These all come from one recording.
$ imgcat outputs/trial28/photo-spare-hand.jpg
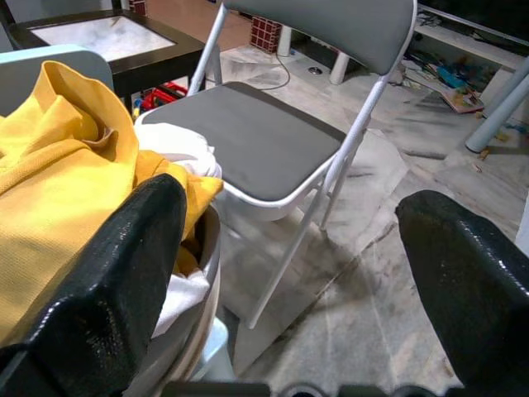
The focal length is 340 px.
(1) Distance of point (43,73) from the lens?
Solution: about 0.266 m
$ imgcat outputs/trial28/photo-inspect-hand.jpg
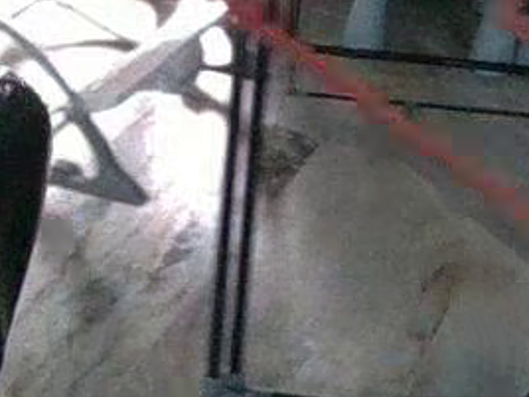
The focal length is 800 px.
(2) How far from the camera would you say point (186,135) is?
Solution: about 1.289 m
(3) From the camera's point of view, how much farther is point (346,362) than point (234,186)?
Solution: about 0.188 m
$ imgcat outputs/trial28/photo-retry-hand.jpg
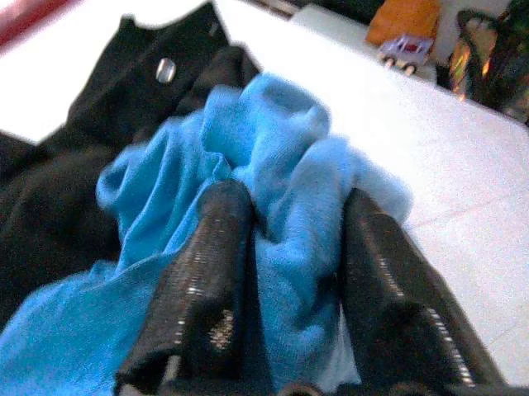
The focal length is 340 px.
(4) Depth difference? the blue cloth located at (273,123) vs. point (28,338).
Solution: about 0.024 m
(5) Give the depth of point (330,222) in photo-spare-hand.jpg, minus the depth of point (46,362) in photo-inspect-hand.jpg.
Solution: 0.184 m
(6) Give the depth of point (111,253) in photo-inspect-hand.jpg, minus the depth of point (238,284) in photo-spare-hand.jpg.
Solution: 0.153 m
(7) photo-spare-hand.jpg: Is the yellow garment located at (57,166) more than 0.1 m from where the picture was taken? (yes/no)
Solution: yes
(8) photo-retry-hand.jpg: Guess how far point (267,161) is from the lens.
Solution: about 0.093 m
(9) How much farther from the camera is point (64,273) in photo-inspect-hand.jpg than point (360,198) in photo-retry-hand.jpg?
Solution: 0.988 m
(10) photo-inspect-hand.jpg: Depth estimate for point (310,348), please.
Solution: about 1.012 m
